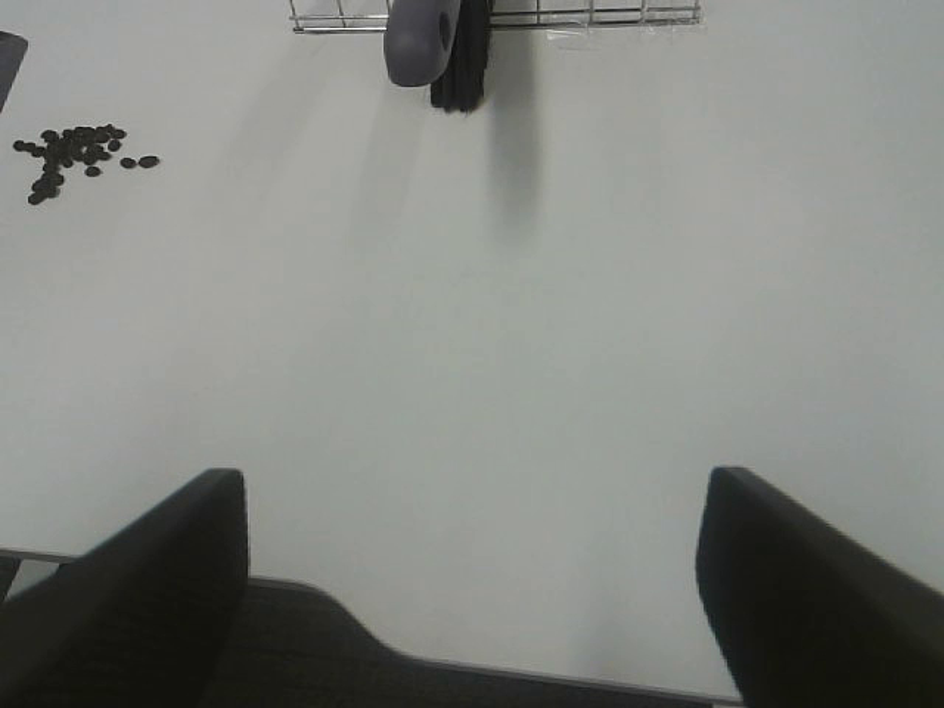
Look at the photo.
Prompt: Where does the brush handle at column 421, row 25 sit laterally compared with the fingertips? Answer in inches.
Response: left 0.7

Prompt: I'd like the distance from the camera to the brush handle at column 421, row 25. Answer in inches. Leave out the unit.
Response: 13.2

